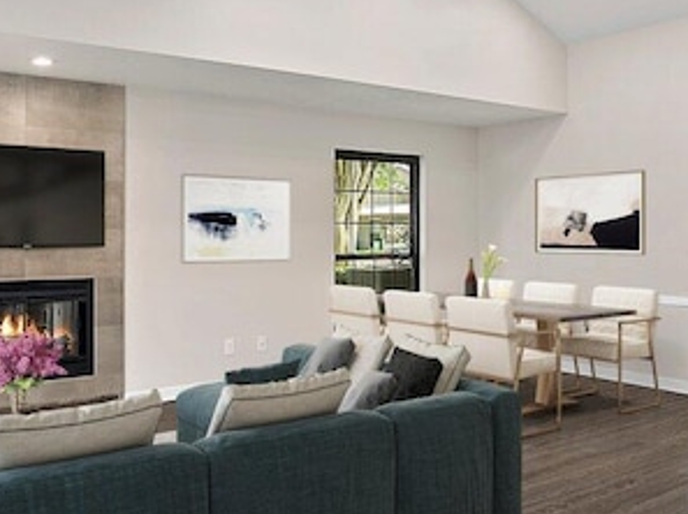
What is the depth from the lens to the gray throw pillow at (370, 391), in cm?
326.2
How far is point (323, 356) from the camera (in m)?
4.14
